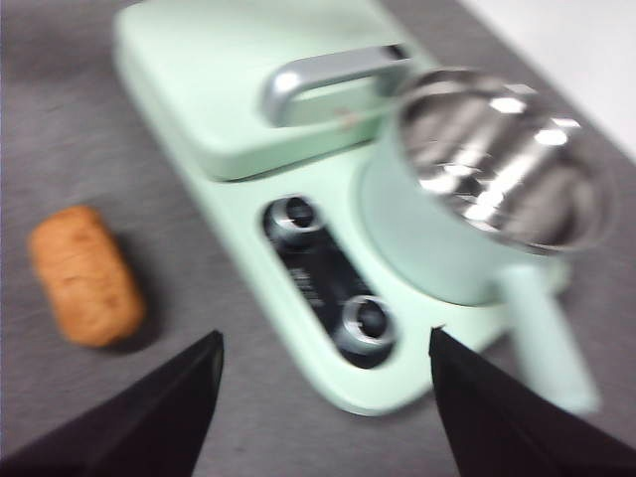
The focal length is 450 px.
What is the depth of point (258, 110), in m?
0.32
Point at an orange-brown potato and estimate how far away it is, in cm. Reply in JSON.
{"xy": [80, 267], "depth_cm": 27.1}
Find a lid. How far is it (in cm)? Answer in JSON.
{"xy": [206, 57], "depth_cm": 33.9}
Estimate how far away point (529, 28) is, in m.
0.67
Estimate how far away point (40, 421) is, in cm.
26.5
